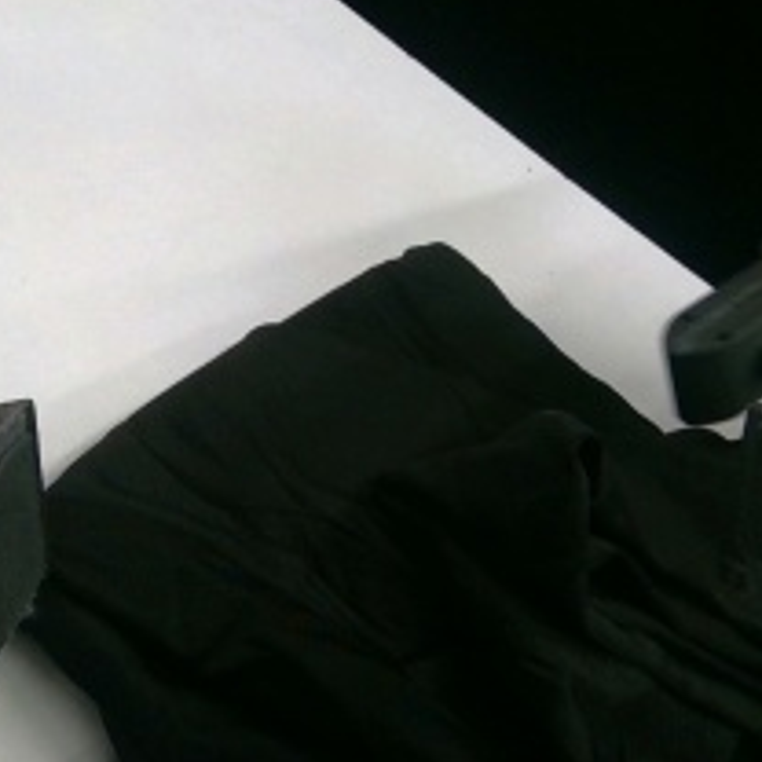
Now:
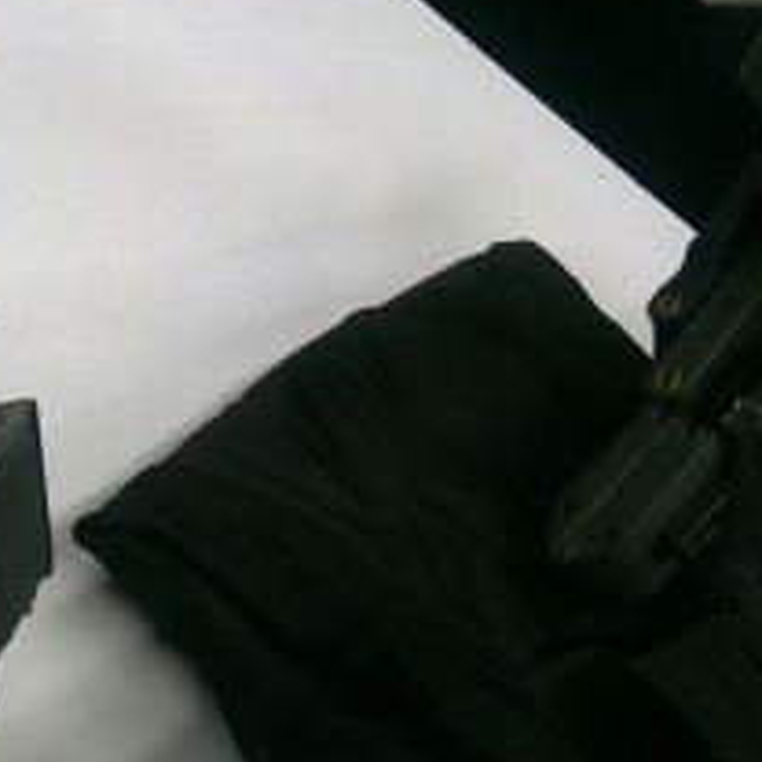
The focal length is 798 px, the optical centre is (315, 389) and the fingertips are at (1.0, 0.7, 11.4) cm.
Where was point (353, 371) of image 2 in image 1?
[246, 387]
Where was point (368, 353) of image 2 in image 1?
[264, 367]
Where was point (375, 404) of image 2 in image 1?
[274, 421]
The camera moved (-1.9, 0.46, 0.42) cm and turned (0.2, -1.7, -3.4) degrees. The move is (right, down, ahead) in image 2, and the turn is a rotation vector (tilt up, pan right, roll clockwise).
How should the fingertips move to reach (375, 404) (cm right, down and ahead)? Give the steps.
In image 1: (274, 421)
Lens distortion: small
Corrected for the turn = (274, 421) rotated by (-0.2, 1.7, 3.4) degrees = (296, 422)
Shift in x = 296 − 375 = -79 px
Pixels from centre = 296 − 315 = -19 px
Depth = (focal length × move right − pixels from centre × move ahead) / shift = (798 × (-1.9) − (-19) × 0.42) / (-79) = (-1516.2 − (-7.98)) / (-79) = -1508.22 / (-79) = 19.1 cm
Right of the camera = (x − centre x) × depth / focal length = (375 − 315) × 19.1 / 798 = 1.4 cm
Down from the camera = (y − centre y) × depth / focal length = (404 − 389) × 19.1 / 798 = 0.4 cm
From the fingertips = (right, down, depth) − fingertips = (1.4, 0.4, 19.1) − (1.0, 0.7, 11.4) = (0.4, -0.3, 7.7) cm
Would the fingertips close on that exact spot? no
